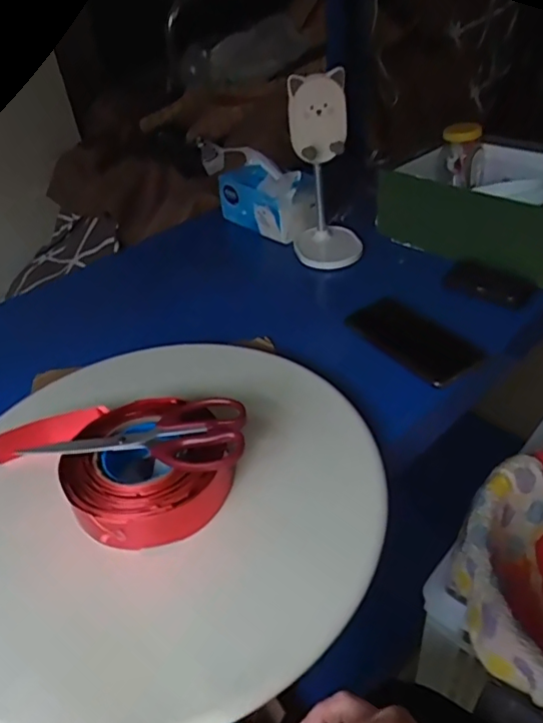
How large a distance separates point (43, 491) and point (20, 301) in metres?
0.961

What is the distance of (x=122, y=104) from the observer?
1.552m

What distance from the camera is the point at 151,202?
1333mm

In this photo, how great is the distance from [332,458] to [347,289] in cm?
42.5

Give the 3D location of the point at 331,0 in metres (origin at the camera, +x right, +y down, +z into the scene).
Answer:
(0.120, -0.729, 1.142)

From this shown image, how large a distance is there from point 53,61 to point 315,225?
3.208 ft

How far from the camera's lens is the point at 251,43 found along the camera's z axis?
4.812ft

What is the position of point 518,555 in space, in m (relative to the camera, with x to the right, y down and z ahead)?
(0.292, 0.229, 0.668)

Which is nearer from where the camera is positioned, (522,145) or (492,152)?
(522,145)

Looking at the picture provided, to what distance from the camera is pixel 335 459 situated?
20.18 inches

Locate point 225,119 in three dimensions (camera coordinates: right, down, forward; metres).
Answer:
(-0.117, -0.622, 1.453)

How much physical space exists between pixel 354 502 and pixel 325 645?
115 millimetres

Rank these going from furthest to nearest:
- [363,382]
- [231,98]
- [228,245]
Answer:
1. [231,98]
2. [228,245]
3. [363,382]

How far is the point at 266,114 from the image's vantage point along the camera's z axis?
3.722ft

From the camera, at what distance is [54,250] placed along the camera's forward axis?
1.512 meters

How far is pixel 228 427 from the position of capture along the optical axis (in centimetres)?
48.5

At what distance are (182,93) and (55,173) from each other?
433 millimetres

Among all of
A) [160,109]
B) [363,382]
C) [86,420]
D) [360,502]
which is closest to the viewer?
[360,502]

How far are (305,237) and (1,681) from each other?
0.713 meters

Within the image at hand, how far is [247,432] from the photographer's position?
0.561 metres

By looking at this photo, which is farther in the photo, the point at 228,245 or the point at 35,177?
the point at 35,177

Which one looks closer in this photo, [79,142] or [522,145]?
[522,145]

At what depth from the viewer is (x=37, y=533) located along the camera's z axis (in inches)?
18.67
